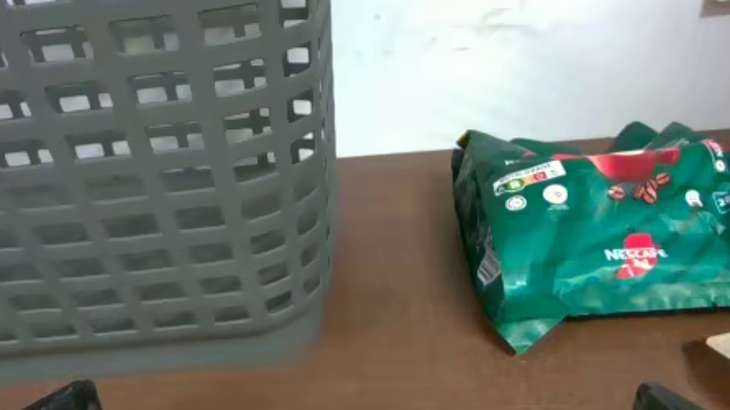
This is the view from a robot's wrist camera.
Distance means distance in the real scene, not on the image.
Prompt: Calculate the distance from pixel (33, 94) to pixel (455, 394).
Response: 25.5 cm

Prompt: Between pixel (189, 333) and pixel (563, 17), which is at greater depth?
Response: pixel (563, 17)

Prompt: I'm wondering how far pixel (115, 269) is from pixel (309, 327).
Response: 12.4 cm

Prompt: Along the viewing direction, how far away is pixel (115, 269)?
Response: 27.6 cm

Prompt: depth from camera for pixel (309, 327)
Response: 34.3 cm

Prompt: Distance from pixel (189, 333) to pixel (563, 17)?
Response: 47.1 cm

